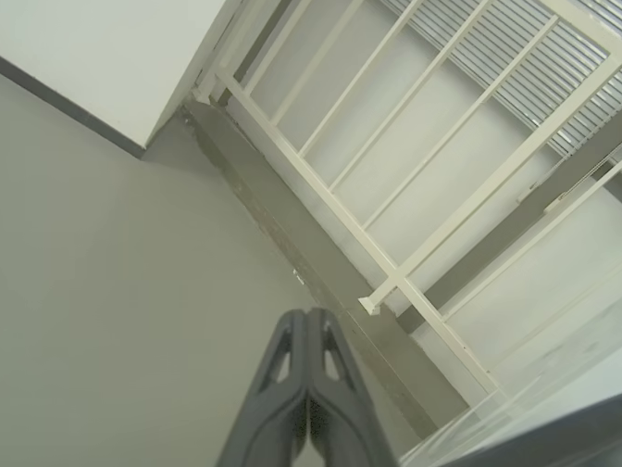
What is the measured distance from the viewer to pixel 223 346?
1.023 meters

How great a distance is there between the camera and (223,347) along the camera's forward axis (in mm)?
1019

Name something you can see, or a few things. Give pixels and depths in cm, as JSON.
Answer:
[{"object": "white railing", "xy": [455, 164], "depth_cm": 136.8}]

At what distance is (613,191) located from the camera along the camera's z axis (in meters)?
1.170

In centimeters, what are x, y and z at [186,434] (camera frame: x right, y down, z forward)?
(-22.6, 36.3, 80.8)

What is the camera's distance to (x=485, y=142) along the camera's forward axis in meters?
1.325

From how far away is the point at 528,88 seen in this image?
1.238 metres

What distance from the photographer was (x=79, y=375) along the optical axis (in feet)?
2.464

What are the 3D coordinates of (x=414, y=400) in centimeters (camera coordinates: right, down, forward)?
(27.3, 44.6, 120.4)

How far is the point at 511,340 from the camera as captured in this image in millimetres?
1300

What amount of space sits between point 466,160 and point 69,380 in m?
1.150

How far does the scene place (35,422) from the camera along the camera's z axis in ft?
2.148
